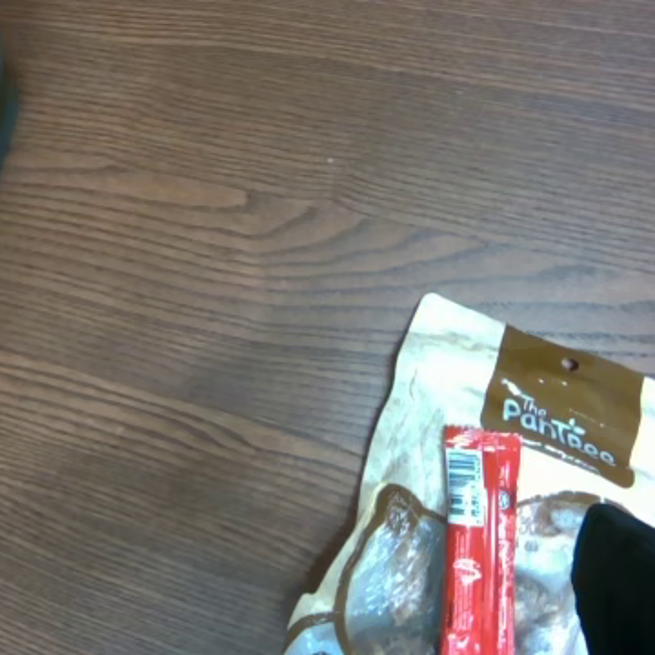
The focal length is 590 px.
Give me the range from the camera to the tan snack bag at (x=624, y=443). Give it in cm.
27.1 centimetres
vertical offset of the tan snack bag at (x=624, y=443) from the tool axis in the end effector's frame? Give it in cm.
down by 9.4 centimetres
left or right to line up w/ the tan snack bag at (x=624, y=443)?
right
